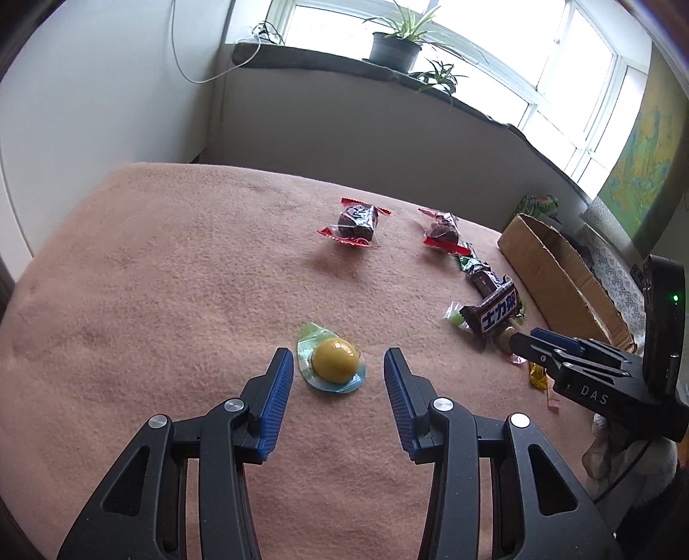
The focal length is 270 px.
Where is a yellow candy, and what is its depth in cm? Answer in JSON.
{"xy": [333, 358], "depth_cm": 14.5}
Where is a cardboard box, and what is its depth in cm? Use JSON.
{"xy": [551, 277], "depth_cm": 25.2}
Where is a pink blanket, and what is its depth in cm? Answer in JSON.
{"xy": [166, 294], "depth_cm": 15.8}
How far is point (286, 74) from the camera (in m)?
0.504
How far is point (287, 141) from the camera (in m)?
0.649
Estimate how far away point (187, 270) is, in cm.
17.7
